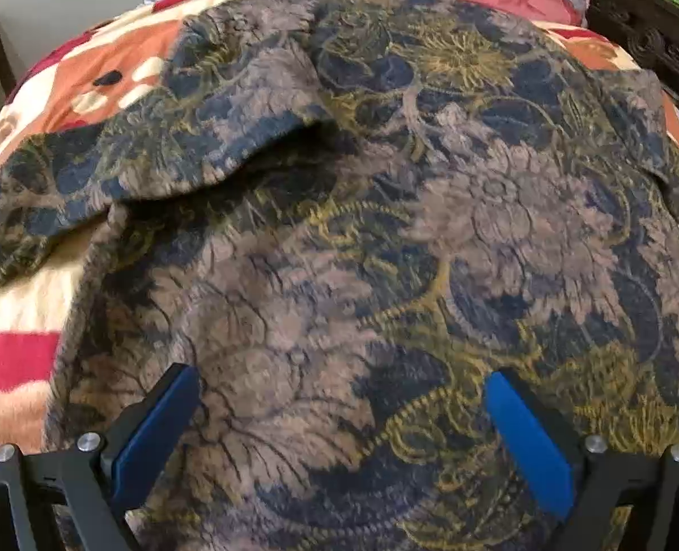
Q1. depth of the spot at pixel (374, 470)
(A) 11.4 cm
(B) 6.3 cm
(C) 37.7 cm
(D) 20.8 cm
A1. (A)

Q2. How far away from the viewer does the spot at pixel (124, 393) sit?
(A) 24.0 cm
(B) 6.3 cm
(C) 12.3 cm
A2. (C)

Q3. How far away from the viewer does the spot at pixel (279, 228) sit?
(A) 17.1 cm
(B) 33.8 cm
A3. (A)

